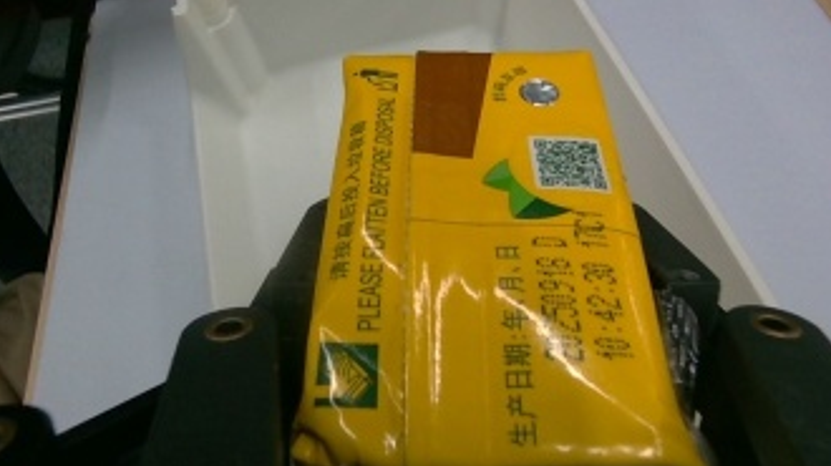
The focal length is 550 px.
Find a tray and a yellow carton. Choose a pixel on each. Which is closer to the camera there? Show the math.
Tray: at (220, 18), depth ≈ 29.7 cm
Yellow carton: at (492, 283), depth ≈ 7.3 cm
Depths: 7.3 < 29.7
Closer to the camera: yellow carton
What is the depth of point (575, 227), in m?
0.08
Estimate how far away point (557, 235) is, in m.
0.08
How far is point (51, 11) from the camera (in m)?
0.36
